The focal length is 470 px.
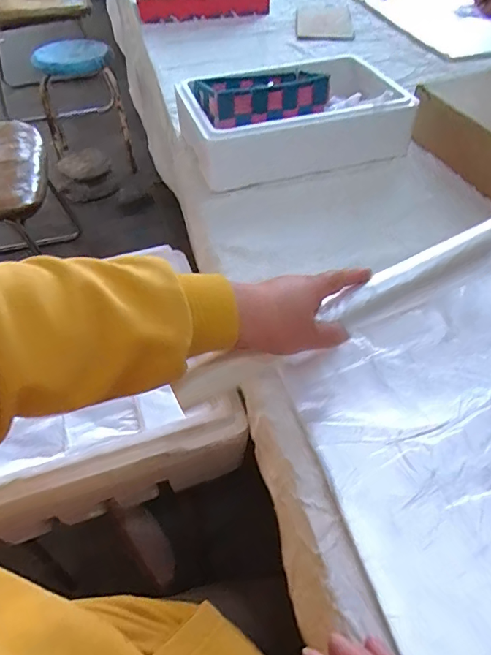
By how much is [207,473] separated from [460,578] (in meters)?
0.314

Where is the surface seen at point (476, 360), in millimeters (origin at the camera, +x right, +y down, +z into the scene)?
(231, 33, 471)

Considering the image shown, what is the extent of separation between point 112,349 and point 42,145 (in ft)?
3.684

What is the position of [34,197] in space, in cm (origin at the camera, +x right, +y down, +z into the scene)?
(-46.8, -28.9, 104.6)

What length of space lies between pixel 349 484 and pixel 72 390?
0.235 metres

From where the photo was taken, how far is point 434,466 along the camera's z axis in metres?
0.400

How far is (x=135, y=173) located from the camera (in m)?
1.758

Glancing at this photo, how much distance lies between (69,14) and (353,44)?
1258 mm

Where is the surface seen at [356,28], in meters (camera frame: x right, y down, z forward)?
(0.254, -0.687, 1.082)

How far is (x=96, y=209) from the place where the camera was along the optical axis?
168.1 centimetres

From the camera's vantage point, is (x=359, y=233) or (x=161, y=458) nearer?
(x=161, y=458)

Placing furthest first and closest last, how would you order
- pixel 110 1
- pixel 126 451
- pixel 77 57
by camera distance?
1. pixel 110 1
2. pixel 77 57
3. pixel 126 451

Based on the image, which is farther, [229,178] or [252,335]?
[229,178]

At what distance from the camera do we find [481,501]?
382 millimetres

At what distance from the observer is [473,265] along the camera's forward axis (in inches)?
19.33

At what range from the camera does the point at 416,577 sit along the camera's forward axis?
34.9 cm

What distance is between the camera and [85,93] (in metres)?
2.091

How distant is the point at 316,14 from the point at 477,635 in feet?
4.128

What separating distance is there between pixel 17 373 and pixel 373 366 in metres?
0.324

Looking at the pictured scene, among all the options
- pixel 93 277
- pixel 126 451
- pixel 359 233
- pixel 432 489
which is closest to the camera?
pixel 93 277

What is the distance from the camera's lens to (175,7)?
115.3cm

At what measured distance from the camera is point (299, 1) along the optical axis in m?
1.188
